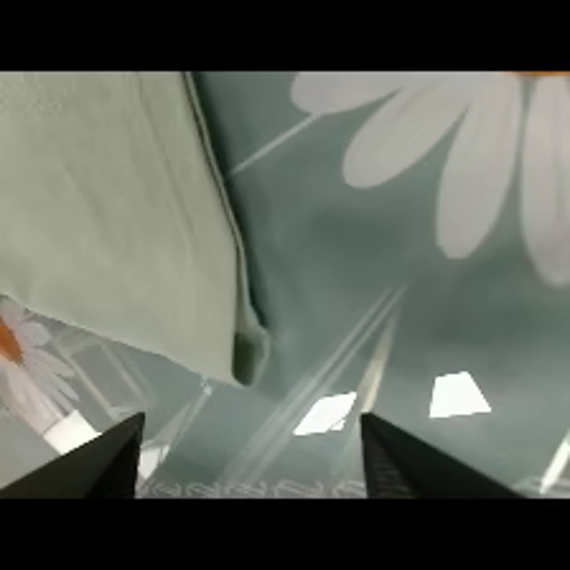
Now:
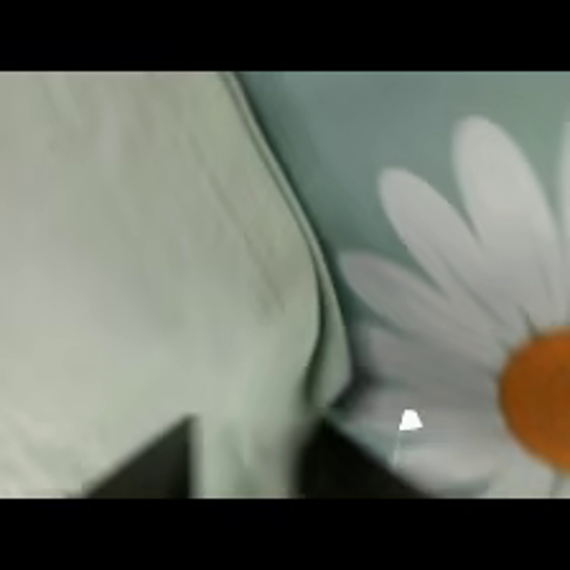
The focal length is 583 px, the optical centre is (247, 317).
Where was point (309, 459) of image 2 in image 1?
moved
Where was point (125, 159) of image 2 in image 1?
out of view
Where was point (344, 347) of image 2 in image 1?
moved
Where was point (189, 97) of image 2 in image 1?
out of view
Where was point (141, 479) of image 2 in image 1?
on the gripper
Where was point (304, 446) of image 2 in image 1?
moved
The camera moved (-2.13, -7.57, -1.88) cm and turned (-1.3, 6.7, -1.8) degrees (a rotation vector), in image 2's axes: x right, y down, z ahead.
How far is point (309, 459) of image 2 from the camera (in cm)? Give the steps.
In image 1: it moved, so can't triangulate
Estimated depth ≈ 17.6 cm
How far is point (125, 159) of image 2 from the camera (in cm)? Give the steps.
In image 1: out of view, so can't triangulate
Estimated depth ≈ 15.4 cm
